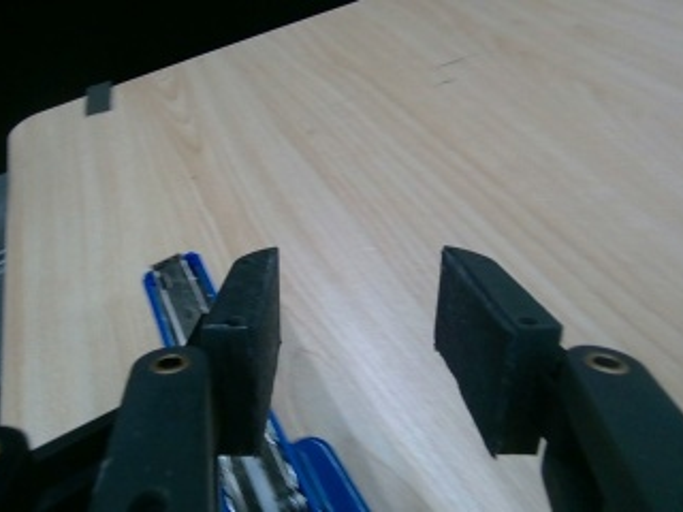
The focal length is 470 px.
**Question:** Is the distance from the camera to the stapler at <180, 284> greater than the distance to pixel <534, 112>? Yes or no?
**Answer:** No

